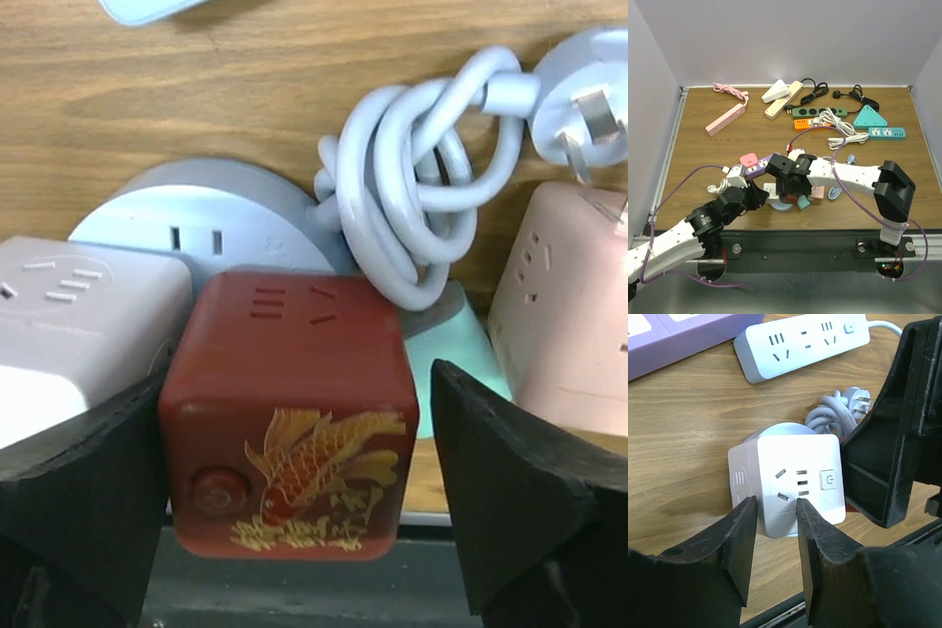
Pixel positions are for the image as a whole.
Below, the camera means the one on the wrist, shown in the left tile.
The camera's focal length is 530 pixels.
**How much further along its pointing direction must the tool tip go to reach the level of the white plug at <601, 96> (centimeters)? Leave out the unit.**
4.8

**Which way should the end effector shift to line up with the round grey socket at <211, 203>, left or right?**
left

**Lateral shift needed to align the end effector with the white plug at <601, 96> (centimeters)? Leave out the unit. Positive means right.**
7.6

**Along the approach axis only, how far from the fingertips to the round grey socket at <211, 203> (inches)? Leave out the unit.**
1.4

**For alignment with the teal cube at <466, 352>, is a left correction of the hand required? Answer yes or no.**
No.

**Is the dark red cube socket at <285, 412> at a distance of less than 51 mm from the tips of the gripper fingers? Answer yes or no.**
Yes.

